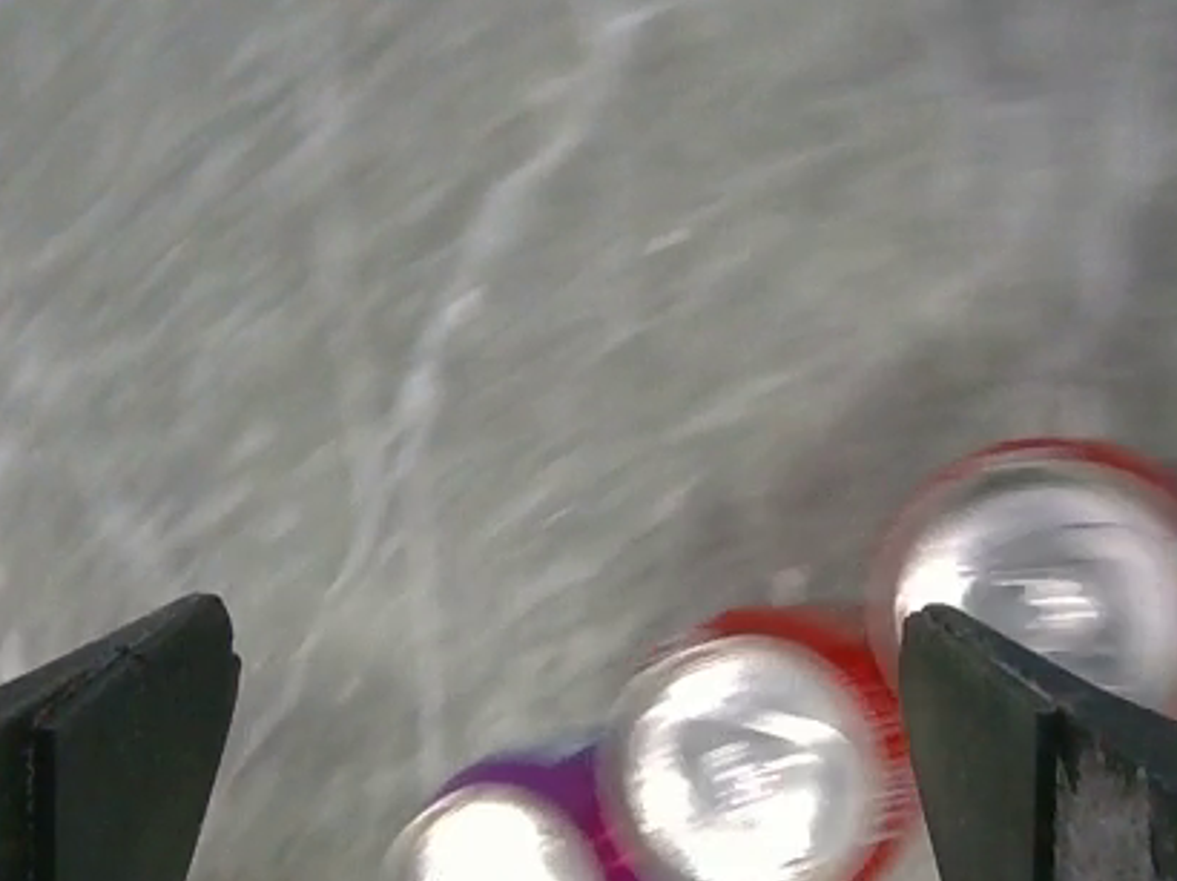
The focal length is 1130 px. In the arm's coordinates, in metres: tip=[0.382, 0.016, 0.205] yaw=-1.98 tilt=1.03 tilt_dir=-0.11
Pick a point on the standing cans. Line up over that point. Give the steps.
Standing cans: at (753, 776)
Spot straight below the gripper: (786, 597)
Gap right in the picture ~ -0.004 m
Gap up in the picture ~ -0.034 m
Picture right, in the arm's axes = (cos(yaw), sin(yaw)) = (cos(-1.98), sin(-1.98)) = (-0.398, -0.917)
Picture up, in the arm's axes = (-sin(yaw), cos(yaw)) = (0.917, -0.398)
Move = gap right * picture right + gap up * picture up = -0.004 * (-0.398, -0.917) + (-0.034) * (0.917, -0.398) = (-0.030, 0.017) m
Goal = tip + move = (0.382, 0.016) + (-0.030, 0.017) = (0.352, 0.033) m
Length of the move = sqrt((-0.030)**2 + 0.017**2) = 0.034 m
Already lined up (within 0.02 m)? 0.034 >= 0.02, so no
